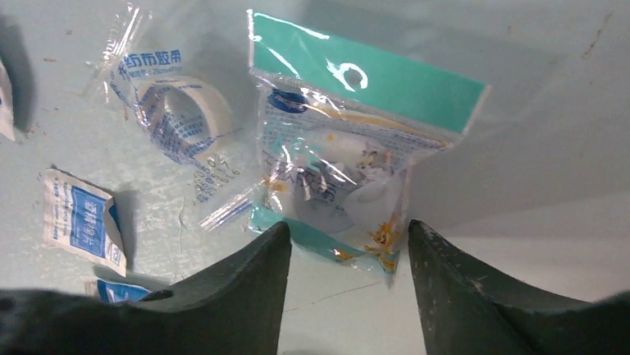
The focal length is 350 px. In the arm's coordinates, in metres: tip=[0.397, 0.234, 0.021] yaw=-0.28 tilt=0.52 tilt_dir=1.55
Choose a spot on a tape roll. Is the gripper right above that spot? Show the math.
Tape roll: pixel (162, 91)
Where the gripper would land: (349, 226)
Offset right in the picture ≈ -0.071 m
Offset up in the picture ≈ 0.056 m
Picture right, in the arm's axes = (cos(yaw), sin(yaw)) = (cos(-0.28), sin(-0.28)) = (0.961, -0.276)
Picture up, in the arm's axes = (-sin(yaw), cos(yaw)) = (0.276, 0.961)
Move = offset right * picture right + offset up * picture up = -0.071 * (0.961, -0.276) + 0.056 * (0.276, 0.961) = (-0.053, 0.073) m
New position = tip + move = (0.397, 0.234) + (-0.053, 0.073) = (0.344, 0.307) m
Length of the move = sqrt((-0.053)^2 + 0.073^2) = 0.090 m
Lined up (within 0.02 m)? 0.090 >= 0.02, so no
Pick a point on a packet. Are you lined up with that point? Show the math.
Packet: pixel (363, 110)
Where the gripper would land: (349, 226)
Offset right in the picture ≈ 0.008 m
Offset up in the picture ≈ 0.052 m
Picture right, in the arm's axes = (cos(yaw), sin(yaw)) = (cos(-0.28), sin(-0.28)) = (0.961, -0.276)
Picture up, in the arm's axes = (-sin(yaw), cos(yaw)) = (0.276, 0.961)
Move = offset right * picture right + offset up * picture up = 0.008 * (0.961, -0.276) + 0.052 * (0.276, 0.961) = (0.022, 0.048) m
New position = tip + move = (0.397, 0.234) + (0.022, 0.048) = (0.419, 0.282) m
Length of the move = sqrt(0.022^2 + 0.048^2) = 0.053 m
Lined up (within 0.02 m)? 0.053 >= 0.02, so no
